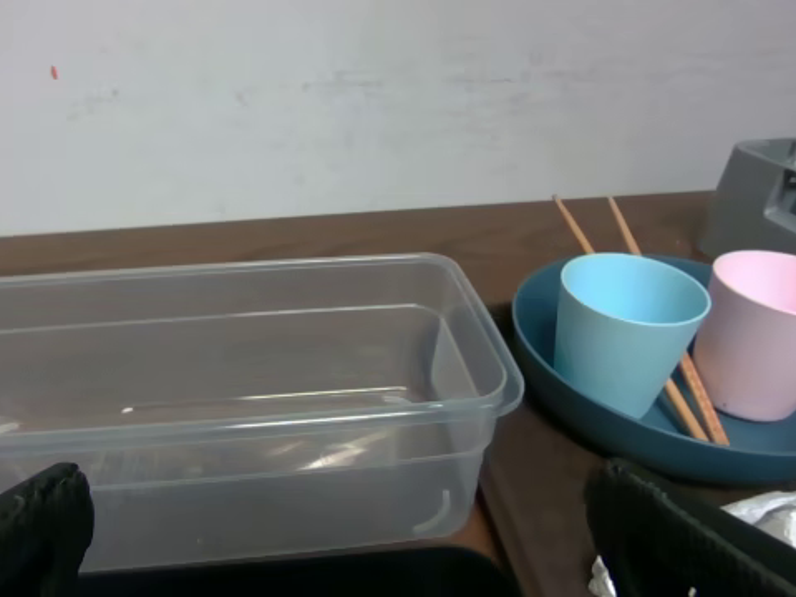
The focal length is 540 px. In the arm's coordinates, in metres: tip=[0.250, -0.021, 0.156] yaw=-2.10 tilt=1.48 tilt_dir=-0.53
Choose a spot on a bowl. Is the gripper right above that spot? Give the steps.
Bowl: at (742, 461)
Spot straight below the gripper: below the picture
Offset right in the picture ≈ 0.194 m
Offset up in the picture ≈ 0.114 m
Picture right, in the arm's axes = (cos(yaw), sin(yaw)) = (cos(-2.10), sin(-2.10)) = (-0.505, -0.863)
Picture up, in the arm's axes = (-sin(yaw), cos(yaw)) = (0.863, -0.505)
Move = offset right × picture right + offset up × picture up = 0.194 × (-0.505, -0.863) + 0.114 × (0.863, -0.505) = (0.000, -0.225) m
Goal = tip + move = (0.250, -0.021) + (0.000, -0.225) = (0.250, -0.246) m
Distance to move = √(0.000² + (-0.225)²) = 0.225 m
Lined up (within 0.02 m)? 0.225 ≥ 0.02, so no
